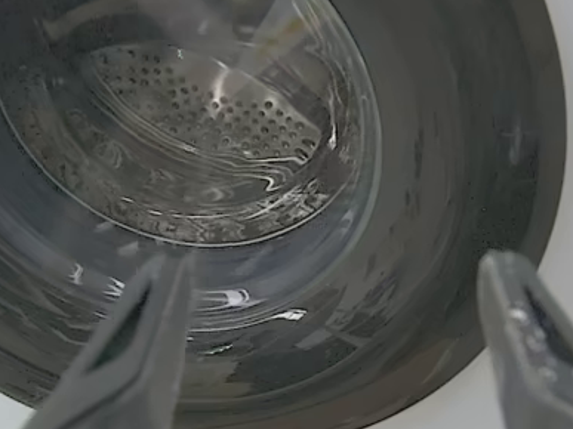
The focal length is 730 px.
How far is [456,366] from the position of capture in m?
0.466

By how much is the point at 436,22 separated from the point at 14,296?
1.180ft

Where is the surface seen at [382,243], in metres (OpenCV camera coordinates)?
(0.061, 0.018, 0.461)

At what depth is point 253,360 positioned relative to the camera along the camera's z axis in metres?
0.524

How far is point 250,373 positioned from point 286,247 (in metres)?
0.096

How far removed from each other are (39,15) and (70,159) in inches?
4.14

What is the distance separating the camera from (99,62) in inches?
19.43

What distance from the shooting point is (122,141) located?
0.524 metres

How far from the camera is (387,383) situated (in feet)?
1.601

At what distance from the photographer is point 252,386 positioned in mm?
529

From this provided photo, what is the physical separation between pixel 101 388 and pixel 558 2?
0.369 m

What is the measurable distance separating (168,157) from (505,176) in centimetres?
24.4

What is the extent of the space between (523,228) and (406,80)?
0.107 meters

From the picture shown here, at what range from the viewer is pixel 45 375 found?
1.804 ft

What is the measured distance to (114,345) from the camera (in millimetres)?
96

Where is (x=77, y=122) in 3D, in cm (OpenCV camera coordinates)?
(-14.6, -6.4, 51.8)

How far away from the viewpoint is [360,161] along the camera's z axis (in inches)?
18.22

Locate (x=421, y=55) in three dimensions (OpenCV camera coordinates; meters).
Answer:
(0.070, -0.083, 0.378)
